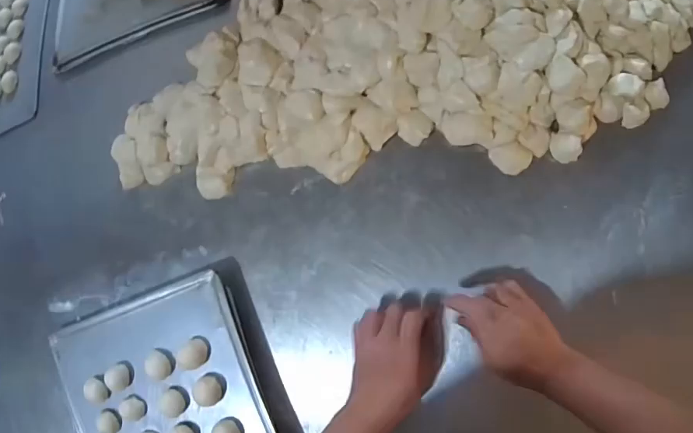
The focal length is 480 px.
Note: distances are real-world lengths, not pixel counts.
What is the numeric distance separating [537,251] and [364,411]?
0.274 m

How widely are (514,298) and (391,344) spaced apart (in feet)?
0.473

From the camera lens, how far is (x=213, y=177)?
1.938 feet

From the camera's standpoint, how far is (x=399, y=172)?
56.7cm

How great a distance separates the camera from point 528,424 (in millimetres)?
497

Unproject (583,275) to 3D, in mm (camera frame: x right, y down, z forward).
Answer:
(283, 70, 521)

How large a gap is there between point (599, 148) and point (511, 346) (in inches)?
10.49

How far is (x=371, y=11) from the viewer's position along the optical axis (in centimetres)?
53.2

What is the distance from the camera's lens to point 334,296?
1.858 feet

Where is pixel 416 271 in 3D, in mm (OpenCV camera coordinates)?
(82, 65, 555)

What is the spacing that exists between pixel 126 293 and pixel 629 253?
673 mm

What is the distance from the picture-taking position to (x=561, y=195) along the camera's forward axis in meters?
0.534

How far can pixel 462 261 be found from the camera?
0.550m

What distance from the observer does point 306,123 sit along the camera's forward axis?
55.5 cm

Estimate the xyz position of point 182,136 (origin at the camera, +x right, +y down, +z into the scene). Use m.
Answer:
(-0.214, -0.103, 0.588)

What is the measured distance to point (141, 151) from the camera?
0.596 m

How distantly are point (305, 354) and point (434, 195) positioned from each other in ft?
0.813

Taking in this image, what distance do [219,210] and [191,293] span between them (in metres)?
0.113
